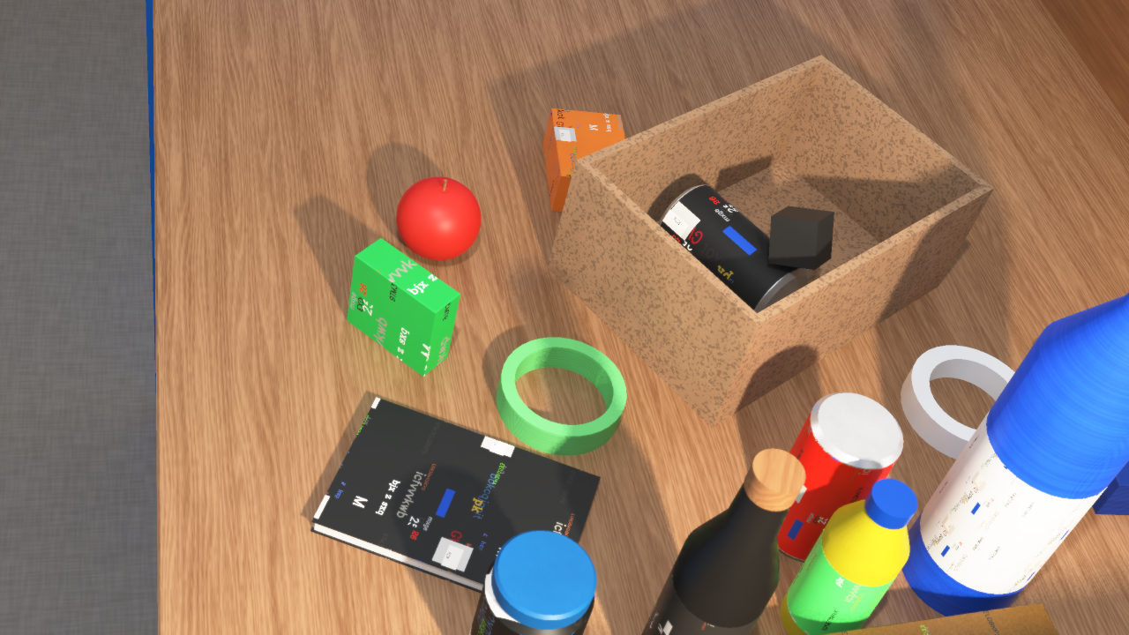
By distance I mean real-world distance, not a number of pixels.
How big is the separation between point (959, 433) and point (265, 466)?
53.5 centimetres

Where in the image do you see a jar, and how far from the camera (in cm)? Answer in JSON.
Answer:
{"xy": [537, 587], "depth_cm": 81.1}

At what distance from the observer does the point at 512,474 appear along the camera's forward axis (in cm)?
98.7

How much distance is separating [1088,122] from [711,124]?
1.747 feet

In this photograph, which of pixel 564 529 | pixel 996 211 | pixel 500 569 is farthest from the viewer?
pixel 996 211

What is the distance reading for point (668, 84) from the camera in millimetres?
1365

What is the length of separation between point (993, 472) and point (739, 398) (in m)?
0.224

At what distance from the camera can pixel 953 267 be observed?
126.1 cm

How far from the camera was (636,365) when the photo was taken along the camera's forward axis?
1.100 meters

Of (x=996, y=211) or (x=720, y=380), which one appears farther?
(x=996, y=211)

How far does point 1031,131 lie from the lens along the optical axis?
4.707 ft

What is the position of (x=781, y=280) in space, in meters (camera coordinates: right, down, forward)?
(0.174, -0.030, 1.104)

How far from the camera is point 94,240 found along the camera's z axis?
232.8 centimetres

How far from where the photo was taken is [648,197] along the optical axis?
1.176 metres

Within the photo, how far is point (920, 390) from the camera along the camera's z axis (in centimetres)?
111.0

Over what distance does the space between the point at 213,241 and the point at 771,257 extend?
0.445m

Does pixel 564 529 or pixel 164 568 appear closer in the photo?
pixel 164 568

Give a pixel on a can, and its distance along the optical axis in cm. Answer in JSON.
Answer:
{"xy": [730, 247], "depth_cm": 112.3}

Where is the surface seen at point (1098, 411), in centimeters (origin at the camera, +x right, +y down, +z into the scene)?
(32.0, 5.6, 82.6)
